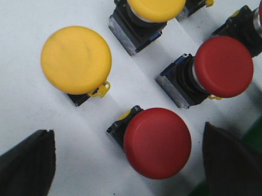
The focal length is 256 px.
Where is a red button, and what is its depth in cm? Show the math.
Pixel: (157, 142)
Edge pixels: (157, 108), (157, 179)
Size in the image = 179 - 108 = 71 px
Actual size ≈ 3.8 cm
Distance from the camera = focal length · actual size / size in the image = 256 · 3.8 / 71 = 13.7 cm
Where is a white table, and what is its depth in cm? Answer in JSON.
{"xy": [3, 19], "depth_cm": 20.6}
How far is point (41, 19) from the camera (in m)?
0.213
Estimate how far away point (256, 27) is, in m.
0.180
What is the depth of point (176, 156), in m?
0.140
